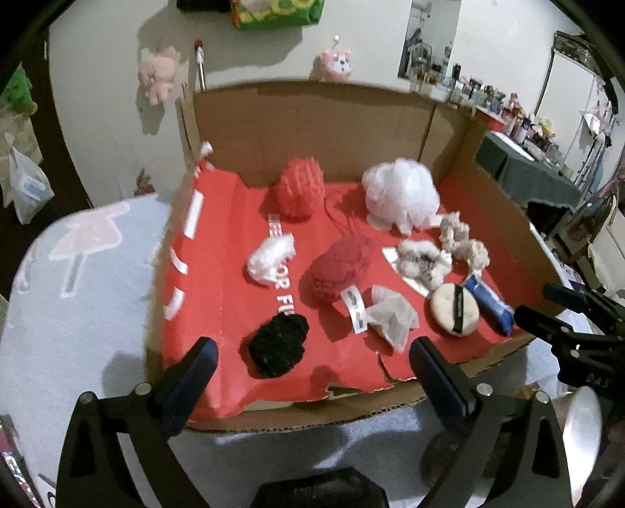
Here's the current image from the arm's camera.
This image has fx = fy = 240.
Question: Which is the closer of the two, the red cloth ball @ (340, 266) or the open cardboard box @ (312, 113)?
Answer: the red cloth ball

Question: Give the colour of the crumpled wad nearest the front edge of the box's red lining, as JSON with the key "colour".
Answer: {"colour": "black"}

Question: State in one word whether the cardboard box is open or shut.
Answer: Open

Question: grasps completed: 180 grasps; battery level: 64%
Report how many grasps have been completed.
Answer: 180 grasps have been completed.

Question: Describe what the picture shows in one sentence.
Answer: A cardboard box with a red lining sits on a light blue cloth and holds various crumpled wads and small items, with dark gripper fingers in front and a cluttered room behind.

